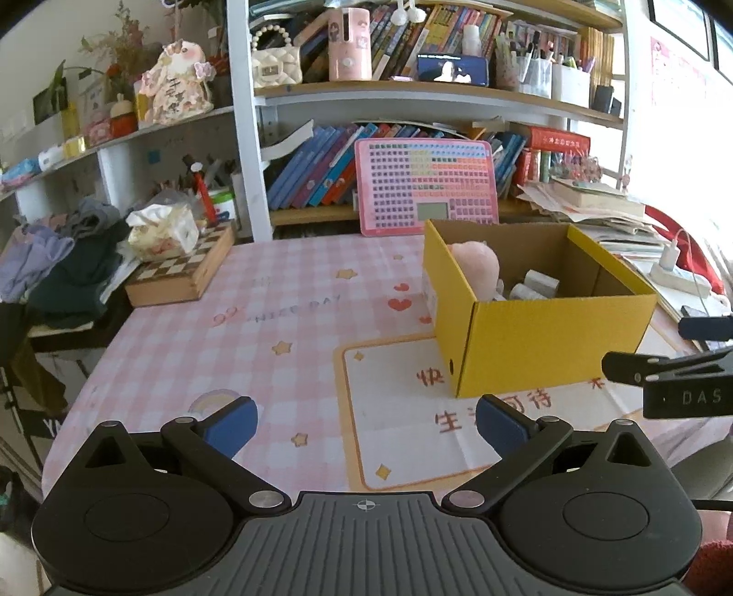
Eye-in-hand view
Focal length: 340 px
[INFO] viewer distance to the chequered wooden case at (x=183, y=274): 20 inches
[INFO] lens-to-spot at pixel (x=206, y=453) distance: 3 inches
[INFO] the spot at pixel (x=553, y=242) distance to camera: 19 inches
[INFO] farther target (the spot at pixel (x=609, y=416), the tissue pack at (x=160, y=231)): the tissue pack at (x=160, y=231)
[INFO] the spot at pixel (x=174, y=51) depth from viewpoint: 18 inches
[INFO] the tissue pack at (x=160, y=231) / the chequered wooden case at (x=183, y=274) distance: 4 inches
